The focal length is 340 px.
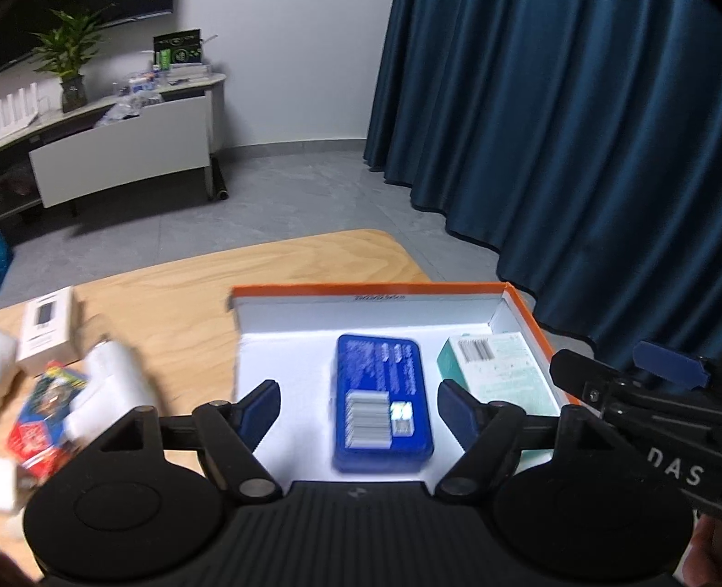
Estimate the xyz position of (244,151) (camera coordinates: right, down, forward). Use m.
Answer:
(-0.527, -0.648, 1.398)

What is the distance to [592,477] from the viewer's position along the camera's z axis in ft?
0.170

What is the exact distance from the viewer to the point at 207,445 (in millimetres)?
72

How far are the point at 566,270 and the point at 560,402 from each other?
70.9 cm

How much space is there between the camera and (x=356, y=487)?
2.33 inches

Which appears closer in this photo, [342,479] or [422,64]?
[342,479]

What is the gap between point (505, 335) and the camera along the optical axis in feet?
0.820

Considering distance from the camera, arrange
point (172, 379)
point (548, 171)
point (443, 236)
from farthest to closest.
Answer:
point (443, 236)
point (548, 171)
point (172, 379)

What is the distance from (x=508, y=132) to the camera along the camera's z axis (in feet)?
2.838

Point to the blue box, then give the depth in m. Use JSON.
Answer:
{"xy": [382, 400], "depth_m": 0.193}

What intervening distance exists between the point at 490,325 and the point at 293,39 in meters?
1.403

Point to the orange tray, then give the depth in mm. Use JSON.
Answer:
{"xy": [374, 288], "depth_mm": 248}

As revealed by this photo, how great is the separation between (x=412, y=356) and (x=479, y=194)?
0.954m

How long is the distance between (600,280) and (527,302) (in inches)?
10.15

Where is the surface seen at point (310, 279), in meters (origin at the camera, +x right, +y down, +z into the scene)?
(-0.047, -0.013, 0.317)

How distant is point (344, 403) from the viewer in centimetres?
18.9

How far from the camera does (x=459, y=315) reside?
0.920 ft

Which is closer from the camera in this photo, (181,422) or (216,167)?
(181,422)

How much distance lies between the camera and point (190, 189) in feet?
3.857
